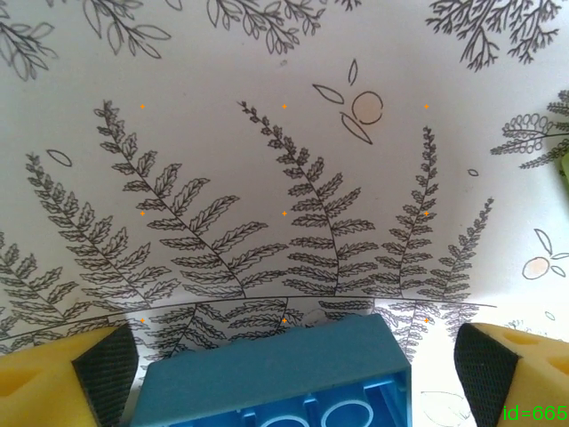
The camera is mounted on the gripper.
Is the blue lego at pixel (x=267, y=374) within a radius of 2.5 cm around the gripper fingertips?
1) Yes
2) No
1
